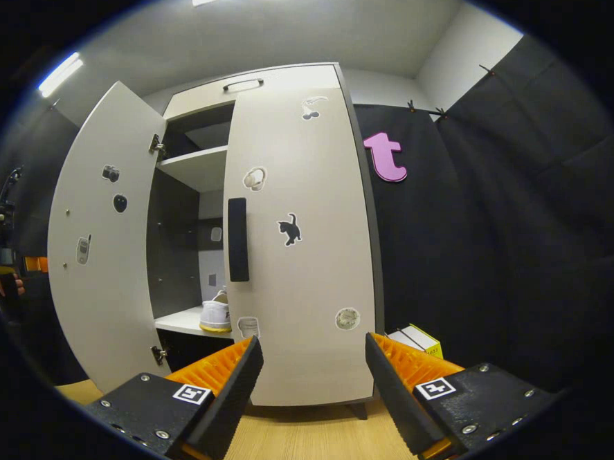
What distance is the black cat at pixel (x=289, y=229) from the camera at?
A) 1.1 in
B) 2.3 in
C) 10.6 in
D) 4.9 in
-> C
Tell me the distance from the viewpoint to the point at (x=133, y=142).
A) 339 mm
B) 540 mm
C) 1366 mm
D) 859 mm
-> A
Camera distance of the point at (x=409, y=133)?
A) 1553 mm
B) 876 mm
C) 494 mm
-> B
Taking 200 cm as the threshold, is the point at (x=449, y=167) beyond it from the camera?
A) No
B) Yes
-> A
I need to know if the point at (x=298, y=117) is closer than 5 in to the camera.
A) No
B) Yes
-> A
